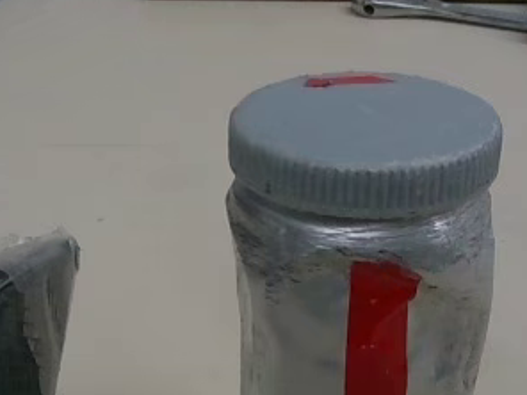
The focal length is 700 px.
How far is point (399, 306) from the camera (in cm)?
11.0
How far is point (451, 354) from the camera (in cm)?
12.0
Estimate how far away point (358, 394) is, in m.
0.119
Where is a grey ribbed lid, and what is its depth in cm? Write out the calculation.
Location: (353, 145)
Endpoints: (230, 145), (501, 145)
Span in the image = 501 - 230 = 271 px
Actual span ≈ 4.3 cm
Depth = focal length × actual span / span in the image = 700 × 4.3 / 271 = 11.1 cm
